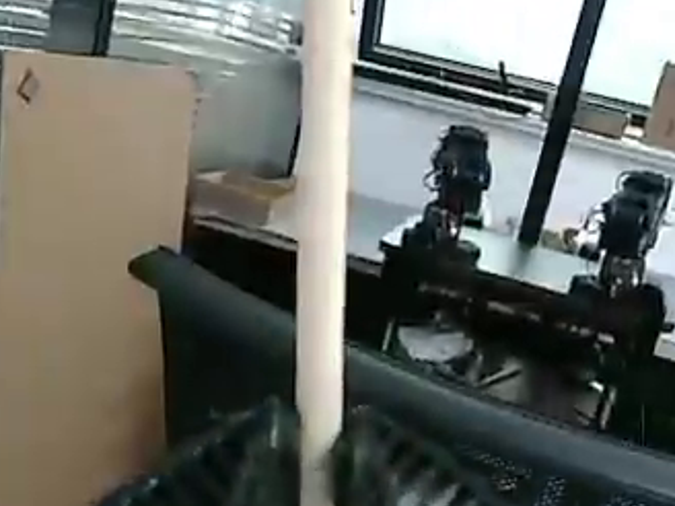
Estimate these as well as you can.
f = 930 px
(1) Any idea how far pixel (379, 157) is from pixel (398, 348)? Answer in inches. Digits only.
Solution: 35.6
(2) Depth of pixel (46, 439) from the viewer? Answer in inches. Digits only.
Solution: 51.0
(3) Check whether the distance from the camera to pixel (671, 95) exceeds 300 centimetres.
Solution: nope
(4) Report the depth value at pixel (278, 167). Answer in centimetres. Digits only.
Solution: 204.9
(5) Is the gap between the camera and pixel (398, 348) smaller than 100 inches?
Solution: yep
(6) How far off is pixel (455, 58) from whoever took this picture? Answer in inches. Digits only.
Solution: 90.9
